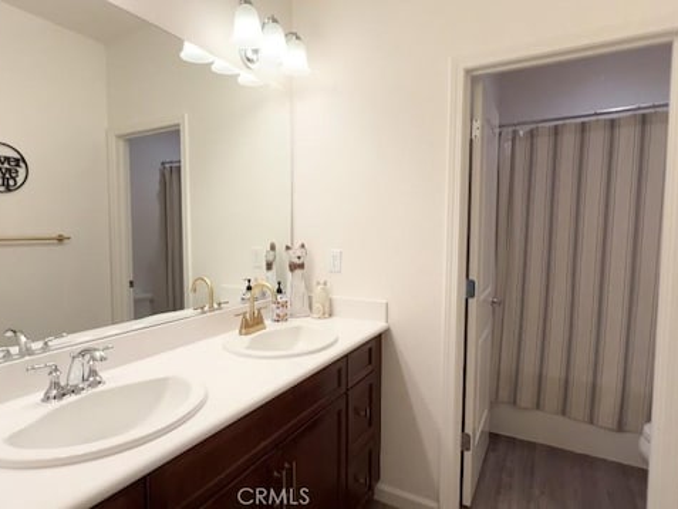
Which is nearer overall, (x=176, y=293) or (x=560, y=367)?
(x=176, y=293)

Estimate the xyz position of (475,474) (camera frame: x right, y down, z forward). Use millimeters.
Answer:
(666, 1079, 2033)

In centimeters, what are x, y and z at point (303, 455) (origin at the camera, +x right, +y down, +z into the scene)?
(-12, 66, 133)

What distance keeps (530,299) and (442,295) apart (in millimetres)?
1042

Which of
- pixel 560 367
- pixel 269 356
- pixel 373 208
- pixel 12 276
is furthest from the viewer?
pixel 560 367

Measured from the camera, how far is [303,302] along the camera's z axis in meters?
2.02

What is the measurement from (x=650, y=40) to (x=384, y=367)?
1606 millimetres

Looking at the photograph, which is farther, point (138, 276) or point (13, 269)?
point (138, 276)

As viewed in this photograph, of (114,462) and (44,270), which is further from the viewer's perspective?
(44,270)

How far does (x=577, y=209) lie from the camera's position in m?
2.40

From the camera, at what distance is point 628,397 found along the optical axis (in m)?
2.33

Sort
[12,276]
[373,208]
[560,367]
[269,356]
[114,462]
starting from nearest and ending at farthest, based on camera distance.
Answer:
1. [114,462]
2. [12,276]
3. [269,356]
4. [373,208]
5. [560,367]

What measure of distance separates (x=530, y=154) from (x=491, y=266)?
75 centimetres

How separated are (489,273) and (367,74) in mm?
1240

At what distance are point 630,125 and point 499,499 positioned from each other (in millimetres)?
2054

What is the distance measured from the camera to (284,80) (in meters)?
2.07

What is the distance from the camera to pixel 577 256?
242 centimetres

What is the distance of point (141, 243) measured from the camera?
146 cm

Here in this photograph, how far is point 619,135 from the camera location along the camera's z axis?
2.29 metres

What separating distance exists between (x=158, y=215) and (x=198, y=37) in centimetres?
73

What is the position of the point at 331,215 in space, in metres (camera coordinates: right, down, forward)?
(-0.04, -0.19, 2.02)

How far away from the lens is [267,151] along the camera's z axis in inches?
81.6

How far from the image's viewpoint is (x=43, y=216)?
116 centimetres
